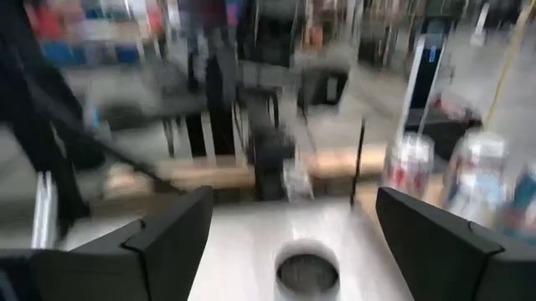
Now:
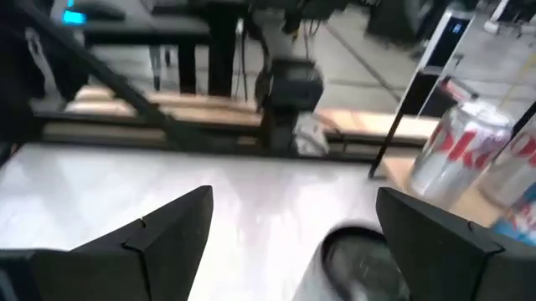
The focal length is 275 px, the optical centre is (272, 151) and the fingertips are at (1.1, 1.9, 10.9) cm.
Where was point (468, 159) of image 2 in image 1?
[408, 183]
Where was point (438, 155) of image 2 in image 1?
[388, 184]
